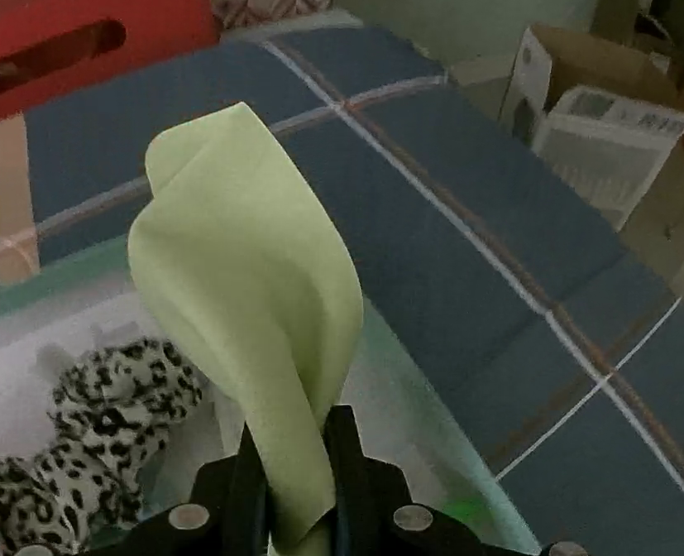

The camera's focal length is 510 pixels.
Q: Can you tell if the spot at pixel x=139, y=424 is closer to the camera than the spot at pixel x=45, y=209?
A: Yes
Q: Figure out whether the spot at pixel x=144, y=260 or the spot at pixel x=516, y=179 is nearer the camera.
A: Closer: the spot at pixel x=144, y=260
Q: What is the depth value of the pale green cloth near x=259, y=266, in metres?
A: It's about 0.128 metres away.
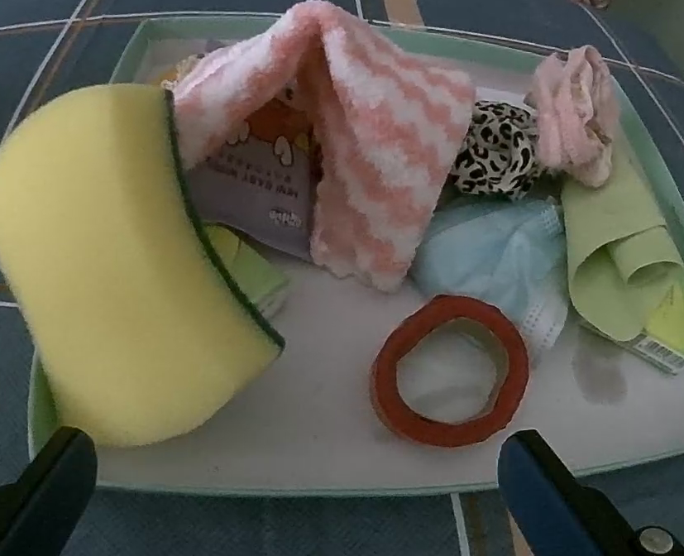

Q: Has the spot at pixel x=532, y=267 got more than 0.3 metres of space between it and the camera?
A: No
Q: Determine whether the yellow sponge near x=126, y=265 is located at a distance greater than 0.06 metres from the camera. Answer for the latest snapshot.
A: Yes
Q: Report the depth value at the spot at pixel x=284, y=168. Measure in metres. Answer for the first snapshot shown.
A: 0.133 metres.
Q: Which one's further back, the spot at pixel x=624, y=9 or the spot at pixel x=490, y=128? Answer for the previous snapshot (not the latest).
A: The spot at pixel x=624, y=9 lies farther out.
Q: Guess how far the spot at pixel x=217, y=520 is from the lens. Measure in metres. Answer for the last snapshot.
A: Estimated at 0.155 metres.
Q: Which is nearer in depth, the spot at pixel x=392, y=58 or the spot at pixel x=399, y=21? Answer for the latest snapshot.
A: It's the spot at pixel x=392, y=58.
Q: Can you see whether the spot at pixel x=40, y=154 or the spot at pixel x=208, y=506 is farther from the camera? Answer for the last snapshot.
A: The spot at pixel x=208, y=506 sits farther back.
